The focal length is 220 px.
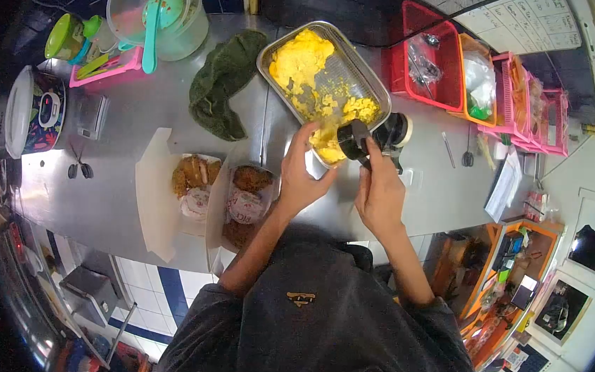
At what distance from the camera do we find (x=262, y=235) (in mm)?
364

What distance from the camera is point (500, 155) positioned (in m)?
0.593

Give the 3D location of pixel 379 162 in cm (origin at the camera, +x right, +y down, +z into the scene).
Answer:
(11.3, -3.2, 28.2)

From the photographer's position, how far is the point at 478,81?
437 millimetres

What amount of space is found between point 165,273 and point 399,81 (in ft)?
6.243

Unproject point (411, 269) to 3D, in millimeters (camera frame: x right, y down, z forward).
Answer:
(204, 155, 334)

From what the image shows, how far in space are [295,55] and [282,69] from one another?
43 mm

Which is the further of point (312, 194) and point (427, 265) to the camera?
point (427, 265)

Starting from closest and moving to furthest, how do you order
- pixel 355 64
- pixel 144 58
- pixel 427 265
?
1. pixel 144 58
2. pixel 355 64
3. pixel 427 265

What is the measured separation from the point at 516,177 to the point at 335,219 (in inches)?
39.65

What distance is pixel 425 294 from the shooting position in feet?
1.053

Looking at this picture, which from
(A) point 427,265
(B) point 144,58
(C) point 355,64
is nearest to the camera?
(B) point 144,58

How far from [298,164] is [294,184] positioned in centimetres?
3.3

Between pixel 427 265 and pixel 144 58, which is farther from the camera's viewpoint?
pixel 427 265

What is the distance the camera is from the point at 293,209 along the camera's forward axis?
35.7cm

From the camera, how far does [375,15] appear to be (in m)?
0.462

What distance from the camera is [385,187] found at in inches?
11.47

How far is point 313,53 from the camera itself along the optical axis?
0.429 m

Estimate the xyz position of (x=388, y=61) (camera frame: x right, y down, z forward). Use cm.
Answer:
(24.2, -33.8, 48.0)

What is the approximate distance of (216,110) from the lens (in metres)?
0.440

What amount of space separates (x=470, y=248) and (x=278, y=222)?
1.627 metres

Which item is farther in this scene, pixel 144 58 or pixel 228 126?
pixel 228 126

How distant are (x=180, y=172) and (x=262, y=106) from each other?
23.9 cm
